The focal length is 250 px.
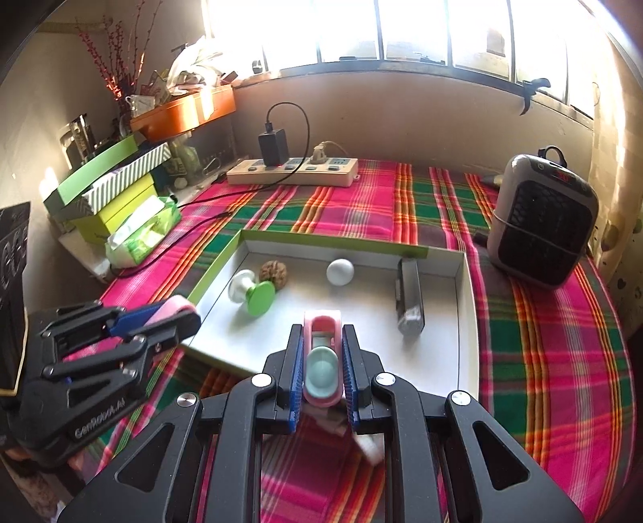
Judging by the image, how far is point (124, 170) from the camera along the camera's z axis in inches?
12.23

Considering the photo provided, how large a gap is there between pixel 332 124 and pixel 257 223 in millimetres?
317

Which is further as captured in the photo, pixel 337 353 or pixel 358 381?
pixel 337 353

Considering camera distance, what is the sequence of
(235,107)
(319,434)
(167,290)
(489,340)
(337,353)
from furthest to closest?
(235,107) > (167,290) > (489,340) > (319,434) > (337,353)

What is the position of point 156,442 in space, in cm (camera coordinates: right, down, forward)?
(-4.7, 5.0, 4.6)

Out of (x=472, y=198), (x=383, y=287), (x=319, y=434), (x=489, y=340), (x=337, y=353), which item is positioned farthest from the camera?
(x=472, y=198)

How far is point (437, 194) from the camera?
35.7 cm

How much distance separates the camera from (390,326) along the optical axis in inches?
7.89

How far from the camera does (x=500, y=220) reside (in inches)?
7.74

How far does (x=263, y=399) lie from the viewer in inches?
2.86

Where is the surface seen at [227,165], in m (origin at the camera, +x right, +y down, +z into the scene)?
(-0.235, -0.267, 0.564)

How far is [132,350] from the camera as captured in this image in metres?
0.10

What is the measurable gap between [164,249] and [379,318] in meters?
0.32

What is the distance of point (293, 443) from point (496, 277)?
0.830 feet

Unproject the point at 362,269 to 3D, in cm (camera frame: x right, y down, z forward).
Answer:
(4.3, -0.1, 24.9)

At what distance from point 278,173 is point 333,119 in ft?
0.65

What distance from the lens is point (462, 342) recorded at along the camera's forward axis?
17.1cm

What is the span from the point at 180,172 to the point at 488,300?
0.65 metres

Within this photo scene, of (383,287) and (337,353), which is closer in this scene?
(337,353)

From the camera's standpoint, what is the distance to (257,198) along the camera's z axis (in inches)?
15.80

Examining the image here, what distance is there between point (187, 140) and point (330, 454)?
597mm

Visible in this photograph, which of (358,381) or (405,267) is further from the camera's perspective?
(405,267)

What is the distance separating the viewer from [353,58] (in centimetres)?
37.3
